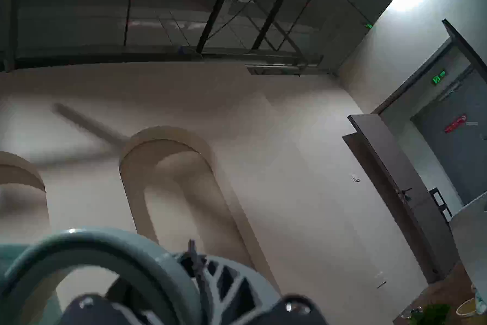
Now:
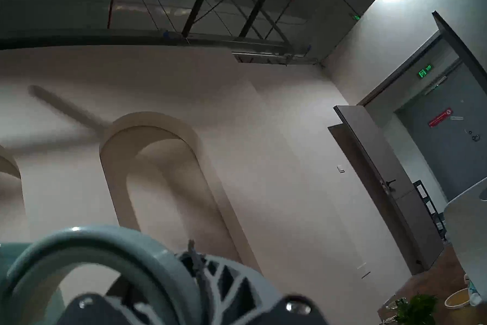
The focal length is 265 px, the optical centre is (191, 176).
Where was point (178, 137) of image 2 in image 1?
[194, 150]
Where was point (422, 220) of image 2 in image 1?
[438, 228]
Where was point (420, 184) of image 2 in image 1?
[436, 192]
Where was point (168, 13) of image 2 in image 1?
[182, 28]
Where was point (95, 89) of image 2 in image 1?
[114, 105]
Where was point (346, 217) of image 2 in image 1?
[361, 226]
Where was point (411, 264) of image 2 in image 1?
[428, 273]
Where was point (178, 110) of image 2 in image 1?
[193, 124]
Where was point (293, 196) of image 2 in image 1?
[308, 207]
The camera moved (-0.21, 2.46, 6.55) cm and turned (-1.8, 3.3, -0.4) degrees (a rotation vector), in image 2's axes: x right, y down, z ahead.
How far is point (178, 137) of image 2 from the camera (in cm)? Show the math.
Same point in image 1: (194, 150)
Lens distortion: small
With the camera's turn undone = (194, 150) rotated by (1.8, -3.3, 0.4) degrees = (179, 142)
Disparity in y = 142 − 137 = 5 px, too small to triangulate
Depth ≈ 231.2 cm
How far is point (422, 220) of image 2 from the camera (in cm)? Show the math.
Same point in image 1: (438, 228)
Lens distortion: too large to triangulate
Depth ≈ 269.9 cm
